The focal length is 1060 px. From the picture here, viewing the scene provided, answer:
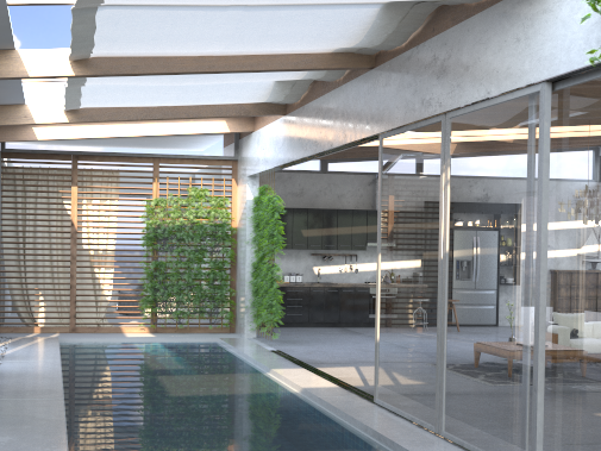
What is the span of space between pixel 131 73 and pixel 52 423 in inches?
139

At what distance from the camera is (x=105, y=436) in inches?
350

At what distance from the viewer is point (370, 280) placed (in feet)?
69.3

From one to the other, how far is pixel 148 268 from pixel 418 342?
376 inches

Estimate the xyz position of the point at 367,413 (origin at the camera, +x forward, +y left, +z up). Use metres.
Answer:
(10.04, -0.64, -1.80)

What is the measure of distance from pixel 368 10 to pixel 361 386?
182 inches

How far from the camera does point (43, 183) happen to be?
18.5 m

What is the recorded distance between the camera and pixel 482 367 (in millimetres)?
8082

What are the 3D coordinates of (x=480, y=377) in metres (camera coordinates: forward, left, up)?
(8.12, -1.38, -1.17)

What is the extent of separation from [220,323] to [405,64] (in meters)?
9.54

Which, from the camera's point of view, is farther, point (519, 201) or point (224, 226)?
point (224, 226)

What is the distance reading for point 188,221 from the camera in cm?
1830

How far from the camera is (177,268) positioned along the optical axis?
18391mm

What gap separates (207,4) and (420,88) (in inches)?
84.5

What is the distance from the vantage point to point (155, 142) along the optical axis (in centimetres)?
1844

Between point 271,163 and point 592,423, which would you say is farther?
point 271,163

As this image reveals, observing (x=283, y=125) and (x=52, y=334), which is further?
(x=52, y=334)

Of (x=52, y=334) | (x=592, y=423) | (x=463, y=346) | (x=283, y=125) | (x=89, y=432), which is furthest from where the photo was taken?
(x=52, y=334)

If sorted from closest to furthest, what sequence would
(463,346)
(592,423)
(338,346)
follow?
(592,423) < (463,346) < (338,346)

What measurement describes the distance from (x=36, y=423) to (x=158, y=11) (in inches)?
144

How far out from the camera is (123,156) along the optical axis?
60.2ft

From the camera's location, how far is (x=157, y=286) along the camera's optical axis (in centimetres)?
1819

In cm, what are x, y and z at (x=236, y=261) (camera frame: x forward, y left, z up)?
(1880, 115, -64)
